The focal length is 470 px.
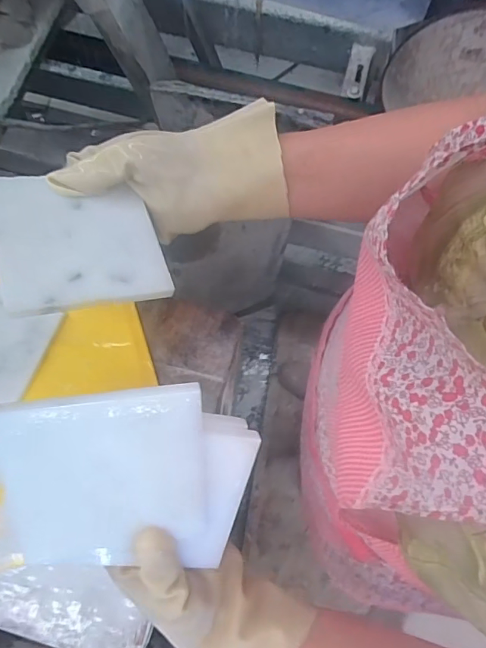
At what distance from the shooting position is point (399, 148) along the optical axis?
0.318 meters

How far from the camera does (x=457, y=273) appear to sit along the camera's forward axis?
20.9 centimetres

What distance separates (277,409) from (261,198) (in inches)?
35.97

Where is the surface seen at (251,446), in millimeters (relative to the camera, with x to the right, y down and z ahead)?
(5, 71, 271)

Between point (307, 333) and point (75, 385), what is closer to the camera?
point (75, 385)

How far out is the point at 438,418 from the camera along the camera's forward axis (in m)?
0.179

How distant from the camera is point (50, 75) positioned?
127.1cm

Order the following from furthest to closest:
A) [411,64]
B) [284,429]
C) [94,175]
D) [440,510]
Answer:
[284,429], [411,64], [94,175], [440,510]

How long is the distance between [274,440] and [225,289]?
0.382 metres

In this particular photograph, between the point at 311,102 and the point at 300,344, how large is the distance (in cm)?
57.4

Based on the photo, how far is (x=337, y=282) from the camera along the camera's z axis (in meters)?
1.201

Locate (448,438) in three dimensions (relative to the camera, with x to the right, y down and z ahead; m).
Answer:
(0.076, 0.042, 0.173)

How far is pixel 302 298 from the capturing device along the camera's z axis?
4.373ft

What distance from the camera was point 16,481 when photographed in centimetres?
23.4

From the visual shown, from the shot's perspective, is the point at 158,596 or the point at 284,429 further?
the point at 284,429

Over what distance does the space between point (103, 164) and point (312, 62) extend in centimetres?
91.5

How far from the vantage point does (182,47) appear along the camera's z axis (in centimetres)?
109.4

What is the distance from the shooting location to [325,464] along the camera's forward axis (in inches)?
13.95

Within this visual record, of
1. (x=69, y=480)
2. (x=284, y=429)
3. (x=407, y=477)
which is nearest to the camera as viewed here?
(x=407, y=477)

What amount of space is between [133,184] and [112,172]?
2.0 cm

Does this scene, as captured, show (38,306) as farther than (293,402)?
No

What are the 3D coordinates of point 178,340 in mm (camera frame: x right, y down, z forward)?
(-60, 16, 442)

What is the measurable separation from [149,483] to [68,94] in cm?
137.2
